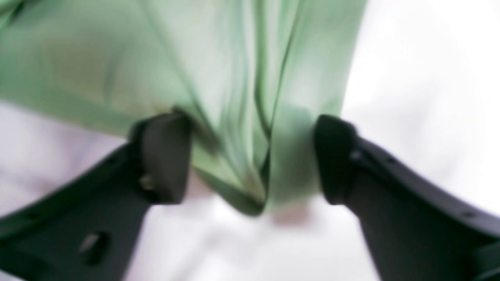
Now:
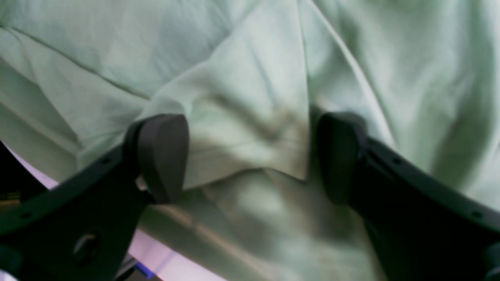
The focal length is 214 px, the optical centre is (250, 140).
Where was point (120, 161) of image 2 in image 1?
on the gripper
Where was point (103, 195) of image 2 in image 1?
on the gripper
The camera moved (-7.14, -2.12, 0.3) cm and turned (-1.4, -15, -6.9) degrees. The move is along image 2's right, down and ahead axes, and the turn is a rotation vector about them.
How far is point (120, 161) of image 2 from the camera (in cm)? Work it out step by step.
Match in image 1: it moves with the camera, so can't triangulate
Depth: about 7.0 cm
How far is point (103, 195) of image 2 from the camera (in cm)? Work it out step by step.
Match in image 1: it moves with the camera, so can't triangulate
Depth: about 6.3 cm
